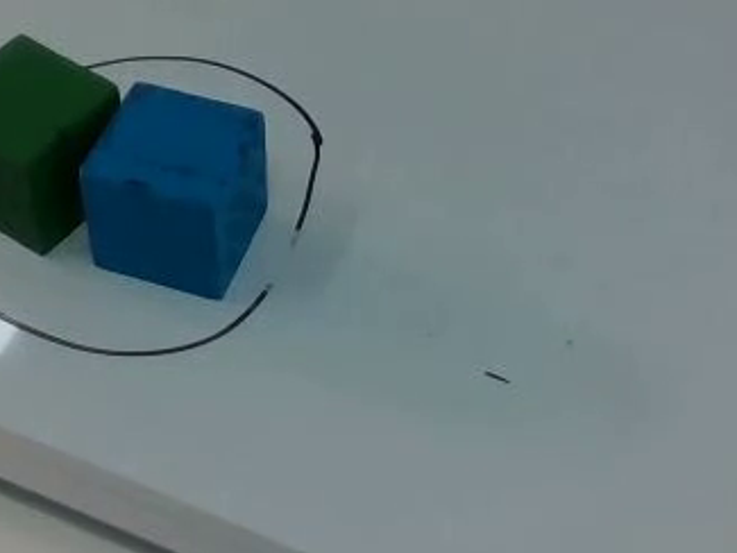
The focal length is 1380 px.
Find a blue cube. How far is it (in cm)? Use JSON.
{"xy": [175, 175], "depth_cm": 45.8}
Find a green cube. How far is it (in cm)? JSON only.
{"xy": [19, 123], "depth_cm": 48.0}
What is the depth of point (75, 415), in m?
0.458
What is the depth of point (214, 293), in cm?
48.7
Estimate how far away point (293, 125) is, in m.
0.550
